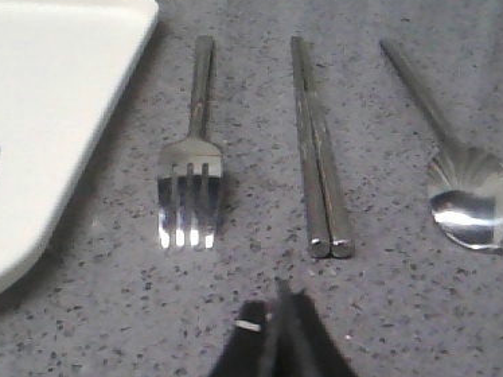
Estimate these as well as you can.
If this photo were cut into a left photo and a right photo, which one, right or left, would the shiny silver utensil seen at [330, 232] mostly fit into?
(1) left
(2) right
2
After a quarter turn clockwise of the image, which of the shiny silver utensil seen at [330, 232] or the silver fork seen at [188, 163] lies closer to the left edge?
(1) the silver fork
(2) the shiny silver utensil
2
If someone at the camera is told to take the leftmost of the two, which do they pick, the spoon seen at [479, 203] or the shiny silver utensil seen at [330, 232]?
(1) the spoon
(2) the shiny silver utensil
2
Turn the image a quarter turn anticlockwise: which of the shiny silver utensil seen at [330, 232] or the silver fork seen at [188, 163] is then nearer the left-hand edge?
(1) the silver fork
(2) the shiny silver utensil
1
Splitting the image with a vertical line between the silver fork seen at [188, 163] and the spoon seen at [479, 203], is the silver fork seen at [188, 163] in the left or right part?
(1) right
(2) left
2
